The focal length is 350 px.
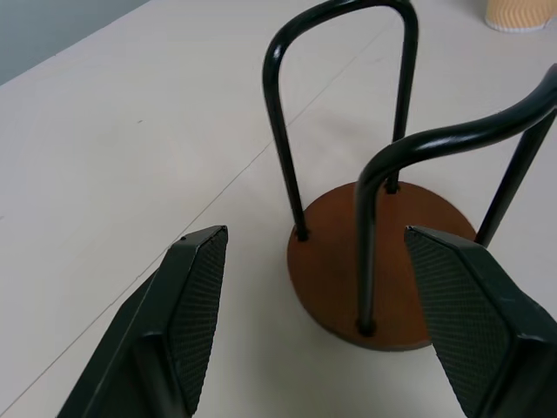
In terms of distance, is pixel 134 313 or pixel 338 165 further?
pixel 338 165

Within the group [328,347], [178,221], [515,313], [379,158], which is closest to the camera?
[515,313]

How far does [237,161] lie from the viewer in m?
0.28

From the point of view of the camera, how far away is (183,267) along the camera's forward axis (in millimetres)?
71

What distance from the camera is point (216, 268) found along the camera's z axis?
0.09 meters

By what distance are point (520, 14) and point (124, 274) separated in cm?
40.3

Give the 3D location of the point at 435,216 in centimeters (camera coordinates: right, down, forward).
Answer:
(9.5, 0.4, 20.6)

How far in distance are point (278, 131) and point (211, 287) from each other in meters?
0.08

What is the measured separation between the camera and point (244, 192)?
0.855 ft

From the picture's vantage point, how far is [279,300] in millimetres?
197

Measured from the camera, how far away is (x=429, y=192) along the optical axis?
218 millimetres

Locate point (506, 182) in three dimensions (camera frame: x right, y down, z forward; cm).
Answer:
(7.8, -0.9, 11.6)

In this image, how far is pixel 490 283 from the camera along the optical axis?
0.218 ft

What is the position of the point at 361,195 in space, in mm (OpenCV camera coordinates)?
(23, -4, 93)

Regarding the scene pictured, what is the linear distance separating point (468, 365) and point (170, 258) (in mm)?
67

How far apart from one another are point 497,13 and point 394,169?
343 mm

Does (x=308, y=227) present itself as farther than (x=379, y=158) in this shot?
Yes

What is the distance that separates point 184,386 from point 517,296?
0.07 m

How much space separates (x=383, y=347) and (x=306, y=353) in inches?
1.52

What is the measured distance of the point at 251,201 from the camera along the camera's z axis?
254 millimetres

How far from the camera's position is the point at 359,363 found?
17.0 centimetres

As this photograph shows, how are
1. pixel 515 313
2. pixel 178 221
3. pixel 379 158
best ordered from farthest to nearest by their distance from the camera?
1. pixel 178 221
2. pixel 379 158
3. pixel 515 313

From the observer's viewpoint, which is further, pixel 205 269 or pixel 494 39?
pixel 494 39
